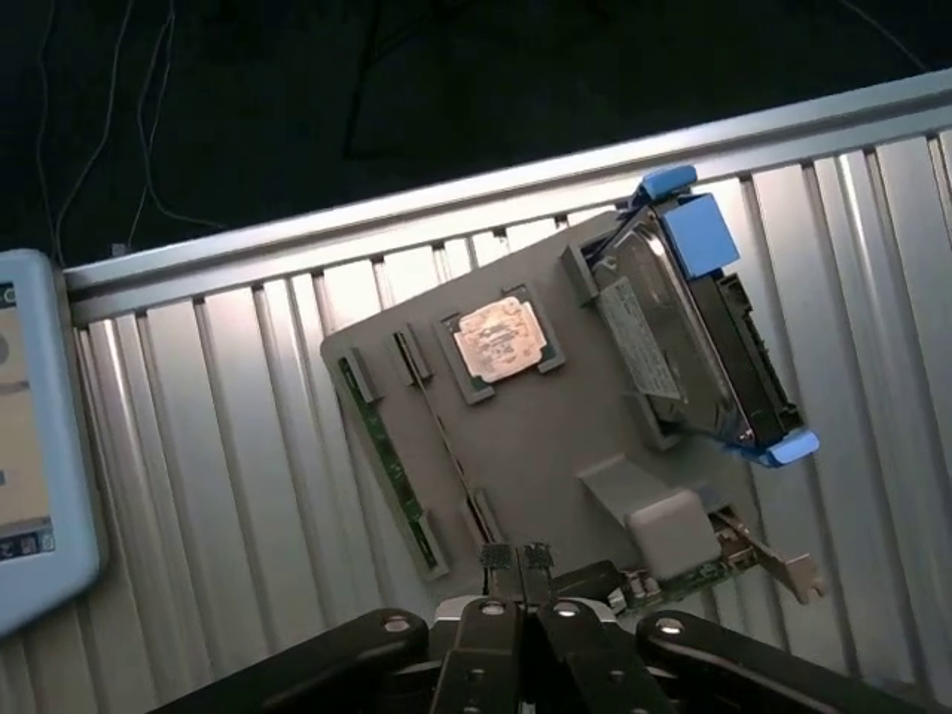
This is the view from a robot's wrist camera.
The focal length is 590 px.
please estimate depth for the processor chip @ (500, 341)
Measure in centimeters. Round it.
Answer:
35
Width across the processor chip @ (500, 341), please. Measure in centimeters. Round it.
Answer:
5
